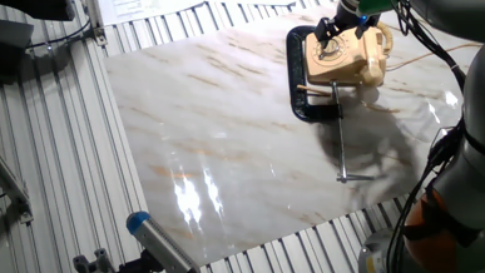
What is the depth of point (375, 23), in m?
1.297
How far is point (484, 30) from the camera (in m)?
0.844
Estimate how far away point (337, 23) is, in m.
1.242
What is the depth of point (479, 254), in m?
0.949
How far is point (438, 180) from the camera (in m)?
0.951
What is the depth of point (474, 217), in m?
0.896
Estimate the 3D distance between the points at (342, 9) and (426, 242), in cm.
51.2
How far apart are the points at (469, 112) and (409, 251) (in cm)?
31.2
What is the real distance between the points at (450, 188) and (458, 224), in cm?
5.9
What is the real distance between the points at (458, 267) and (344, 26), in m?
0.555
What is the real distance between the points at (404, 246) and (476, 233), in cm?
13.2
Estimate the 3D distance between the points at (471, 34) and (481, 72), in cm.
14.3
